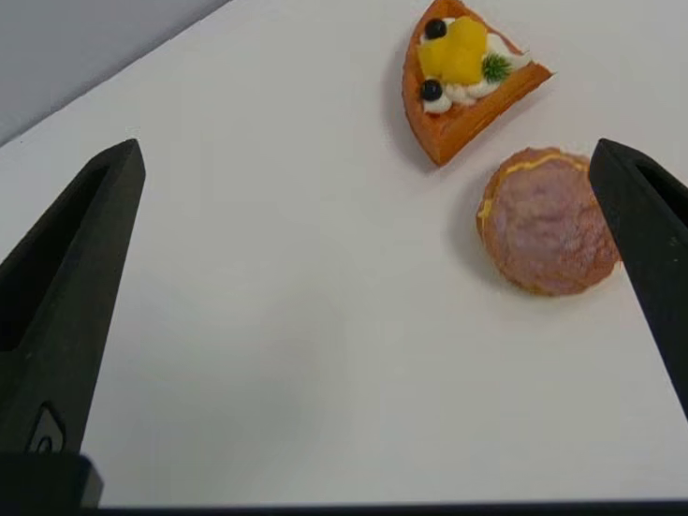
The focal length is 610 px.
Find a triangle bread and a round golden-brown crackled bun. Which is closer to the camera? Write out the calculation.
Triangle bread: at (460, 81), depth: about 33.4 cm
Round golden-brown crackled bun: at (545, 222), depth: about 28.3 cm
Depths: 28.3 < 33.4
Closer to the camera: round golden-brown crackled bun
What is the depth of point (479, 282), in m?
0.336
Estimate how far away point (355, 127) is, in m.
0.394
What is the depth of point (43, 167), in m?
0.453
